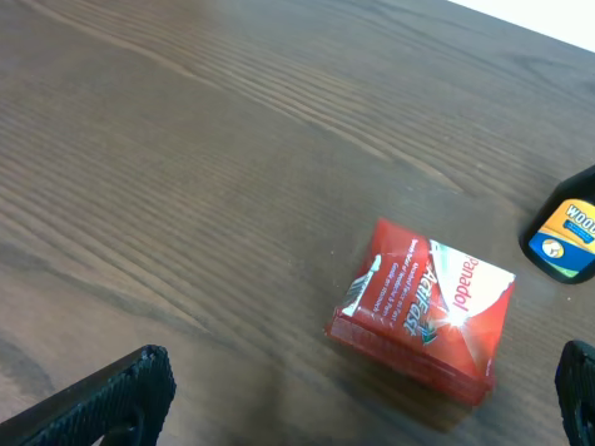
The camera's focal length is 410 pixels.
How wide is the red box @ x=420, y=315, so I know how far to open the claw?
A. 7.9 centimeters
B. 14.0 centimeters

A

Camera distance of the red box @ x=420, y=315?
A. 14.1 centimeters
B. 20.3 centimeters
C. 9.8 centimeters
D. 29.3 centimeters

B

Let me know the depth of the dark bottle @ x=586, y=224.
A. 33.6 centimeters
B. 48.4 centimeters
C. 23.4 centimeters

C

